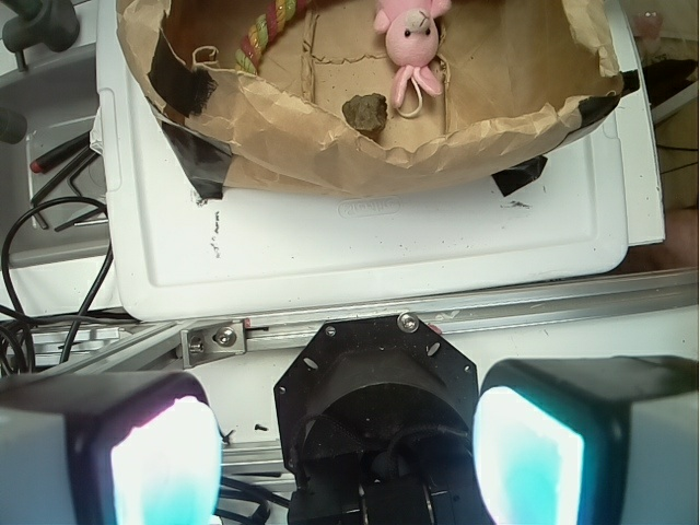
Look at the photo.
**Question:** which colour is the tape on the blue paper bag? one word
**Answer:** Black, though the bag is brown.

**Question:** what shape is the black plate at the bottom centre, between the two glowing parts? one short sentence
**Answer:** It's a flat plate with angled, cut-off corners, roughly octagonal.

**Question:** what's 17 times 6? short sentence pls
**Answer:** 17 times 6 is 102.

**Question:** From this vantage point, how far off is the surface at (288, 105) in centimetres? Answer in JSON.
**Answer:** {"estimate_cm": 15.4}

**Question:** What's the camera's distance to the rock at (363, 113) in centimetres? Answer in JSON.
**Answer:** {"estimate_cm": 26.6}

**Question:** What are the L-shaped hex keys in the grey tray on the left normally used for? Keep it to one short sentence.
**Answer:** They're used to tighten or loosen hex socket screws.

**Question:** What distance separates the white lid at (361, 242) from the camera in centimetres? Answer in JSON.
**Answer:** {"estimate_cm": 28.2}

